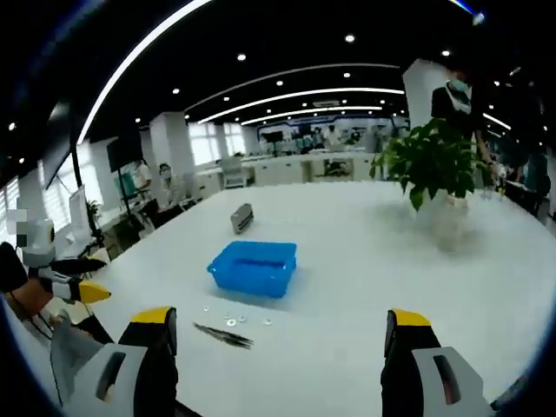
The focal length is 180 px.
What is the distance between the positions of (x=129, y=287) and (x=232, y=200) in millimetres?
596

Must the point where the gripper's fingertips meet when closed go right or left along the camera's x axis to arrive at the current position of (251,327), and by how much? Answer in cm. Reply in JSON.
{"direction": "left", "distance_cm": 4.9}

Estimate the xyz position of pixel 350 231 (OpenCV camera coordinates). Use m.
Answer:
(0.201, 0.026, 0.499)

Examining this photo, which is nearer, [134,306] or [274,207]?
[134,306]

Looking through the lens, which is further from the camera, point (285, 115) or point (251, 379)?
point (285, 115)

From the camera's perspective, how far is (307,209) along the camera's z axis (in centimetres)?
66.4

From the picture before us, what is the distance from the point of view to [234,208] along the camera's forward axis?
0.72 m

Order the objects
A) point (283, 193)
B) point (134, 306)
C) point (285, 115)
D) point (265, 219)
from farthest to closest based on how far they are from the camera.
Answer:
point (285, 115), point (283, 193), point (265, 219), point (134, 306)

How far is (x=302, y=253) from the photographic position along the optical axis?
42.6 cm

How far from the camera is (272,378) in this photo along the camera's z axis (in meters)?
0.17

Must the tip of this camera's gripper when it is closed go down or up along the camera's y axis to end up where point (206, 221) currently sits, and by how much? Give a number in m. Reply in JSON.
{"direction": "up", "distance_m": 0.066}

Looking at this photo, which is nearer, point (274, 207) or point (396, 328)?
point (396, 328)

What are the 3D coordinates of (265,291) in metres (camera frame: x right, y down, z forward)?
(-0.027, 0.123, 0.312)

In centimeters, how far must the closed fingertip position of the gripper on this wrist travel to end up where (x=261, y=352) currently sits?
15.3

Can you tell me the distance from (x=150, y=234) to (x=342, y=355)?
2.285ft

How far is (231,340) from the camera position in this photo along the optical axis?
0.23 metres

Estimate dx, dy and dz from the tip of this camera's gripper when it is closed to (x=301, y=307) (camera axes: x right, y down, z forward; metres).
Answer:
(0.032, 0.081, 0.161)

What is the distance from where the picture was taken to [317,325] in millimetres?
249

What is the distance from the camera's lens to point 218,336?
23.4 centimetres

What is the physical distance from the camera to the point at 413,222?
51.2 centimetres

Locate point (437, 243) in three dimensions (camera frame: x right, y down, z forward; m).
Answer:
(0.458, 0.062, 0.388)

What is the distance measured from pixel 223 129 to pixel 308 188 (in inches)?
156.08

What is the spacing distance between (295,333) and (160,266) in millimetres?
376

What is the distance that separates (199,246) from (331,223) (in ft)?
1.30

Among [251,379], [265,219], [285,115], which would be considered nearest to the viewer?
[251,379]

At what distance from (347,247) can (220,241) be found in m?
0.34

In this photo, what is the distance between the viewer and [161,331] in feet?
0.20
